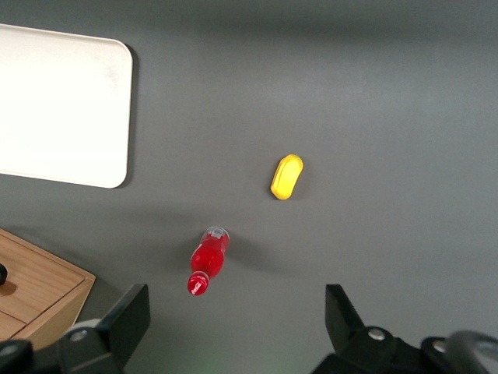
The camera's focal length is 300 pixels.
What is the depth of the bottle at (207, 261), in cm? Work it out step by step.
Physical size ≈ 5.1 cm
Edge pixels: (193, 254), (221, 268)
Apparent size = √((221 − 193)² + (268 − 254)²) = 31 px
Distance from the camera = focal length × physical size / apparent size = 300 × 5.1 / 31 = 49.4 cm
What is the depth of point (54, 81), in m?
0.540
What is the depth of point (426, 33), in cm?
51.9
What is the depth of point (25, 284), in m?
0.504
